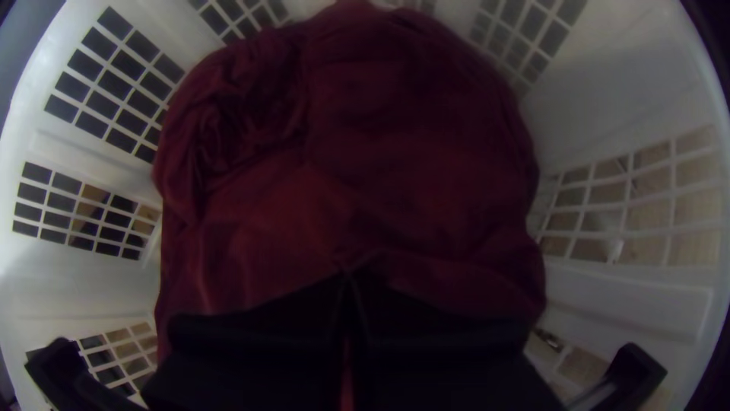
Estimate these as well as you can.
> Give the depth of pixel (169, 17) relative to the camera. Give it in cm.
Estimated at 14.7 cm.
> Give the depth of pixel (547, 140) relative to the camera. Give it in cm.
Estimated at 19.0 cm.
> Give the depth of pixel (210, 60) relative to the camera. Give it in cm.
Estimated at 19.9 cm.
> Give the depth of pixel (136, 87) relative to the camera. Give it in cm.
Estimated at 16.6 cm.
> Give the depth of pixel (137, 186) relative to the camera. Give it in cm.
Estimated at 22.2 cm.
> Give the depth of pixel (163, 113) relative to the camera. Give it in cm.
Estimated at 21.0 cm.
